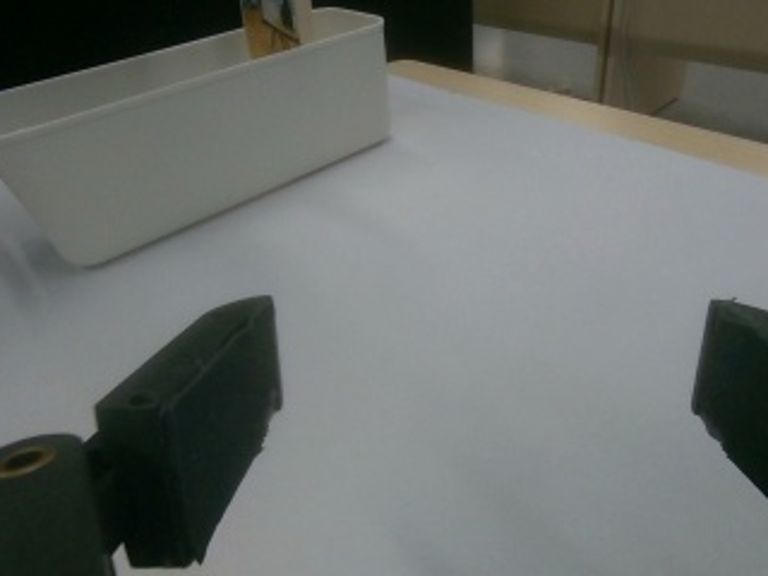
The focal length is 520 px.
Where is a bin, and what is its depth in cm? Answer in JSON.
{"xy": [181, 145], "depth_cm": 33.4}
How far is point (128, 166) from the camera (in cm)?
32.0
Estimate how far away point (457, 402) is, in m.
0.23
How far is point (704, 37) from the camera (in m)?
1.44
